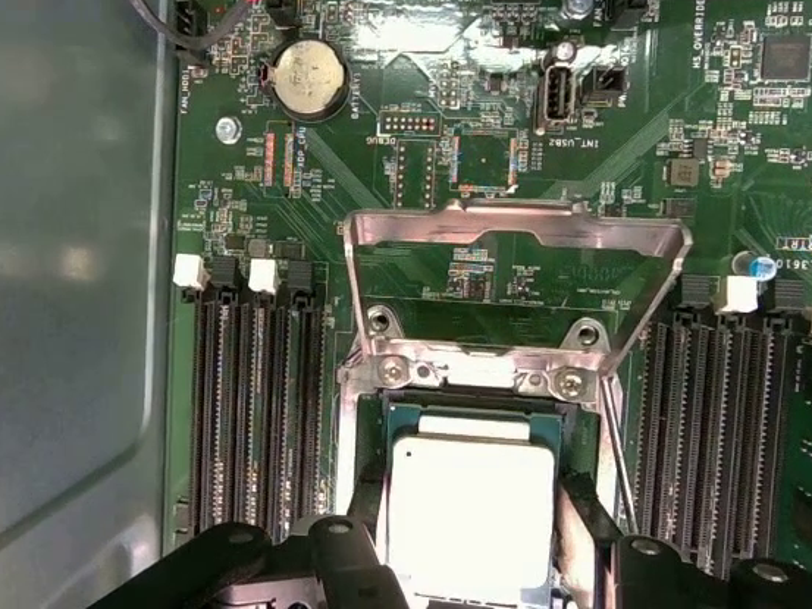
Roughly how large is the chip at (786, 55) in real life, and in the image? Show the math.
True size ≈ 1.1 cm
Endpoints: (786, 35), (786, 79)
Apparent size = 79 - 35 = 44 px
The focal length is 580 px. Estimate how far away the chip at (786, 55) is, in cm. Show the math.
Depth = focal length * true size / apparent size = 580 * 1.1 / 44 = 14.5 cm
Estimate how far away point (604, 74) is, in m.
0.145
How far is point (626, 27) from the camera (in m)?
0.150
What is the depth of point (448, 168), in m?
0.158
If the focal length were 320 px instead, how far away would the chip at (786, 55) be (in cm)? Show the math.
Depth = focal length * true size / apparent size = 320 * 1.1 / 44 = 8.0 cm
